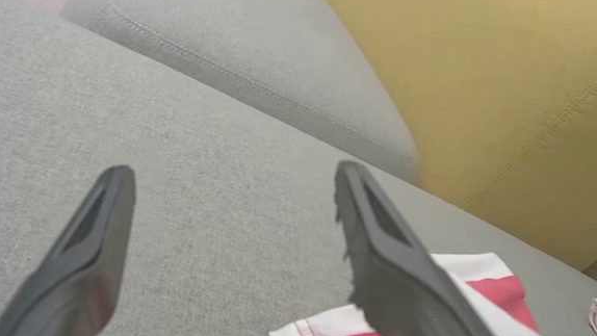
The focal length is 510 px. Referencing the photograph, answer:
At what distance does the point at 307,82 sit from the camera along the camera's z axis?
71.2 centimetres

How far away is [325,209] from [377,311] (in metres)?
0.305

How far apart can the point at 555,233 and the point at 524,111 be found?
20.6cm

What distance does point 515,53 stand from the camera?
31.71 inches

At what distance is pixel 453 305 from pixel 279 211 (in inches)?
11.10

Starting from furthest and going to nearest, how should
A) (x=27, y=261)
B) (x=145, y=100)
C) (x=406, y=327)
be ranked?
(x=145, y=100), (x=27, y=261), (x=406, y=327)

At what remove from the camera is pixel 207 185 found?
32.9 cm

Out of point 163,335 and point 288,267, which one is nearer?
point 163,335

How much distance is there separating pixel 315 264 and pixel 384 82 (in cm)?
79.6

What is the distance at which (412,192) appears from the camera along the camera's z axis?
539mm

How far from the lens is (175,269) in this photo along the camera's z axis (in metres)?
0.260

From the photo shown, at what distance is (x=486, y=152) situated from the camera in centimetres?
78.8

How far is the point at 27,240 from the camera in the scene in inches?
8.69

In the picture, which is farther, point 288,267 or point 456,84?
point 456,84

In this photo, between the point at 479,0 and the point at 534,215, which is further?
the point at 479,0

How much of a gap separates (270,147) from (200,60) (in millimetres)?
240

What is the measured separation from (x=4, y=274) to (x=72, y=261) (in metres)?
0.157

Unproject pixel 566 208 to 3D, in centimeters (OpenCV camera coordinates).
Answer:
(39.0, 5.8, 80.1)

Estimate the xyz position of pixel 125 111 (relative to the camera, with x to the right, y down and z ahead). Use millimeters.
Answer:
(-121, -39, 343)

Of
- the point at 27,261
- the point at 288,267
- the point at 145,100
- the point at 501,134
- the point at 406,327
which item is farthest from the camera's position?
the point at 501,134

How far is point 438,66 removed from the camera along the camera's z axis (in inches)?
37.11

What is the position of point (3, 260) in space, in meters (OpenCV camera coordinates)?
(-0.127, 0.041, 0.207)

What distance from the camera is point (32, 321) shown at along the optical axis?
6.6cm
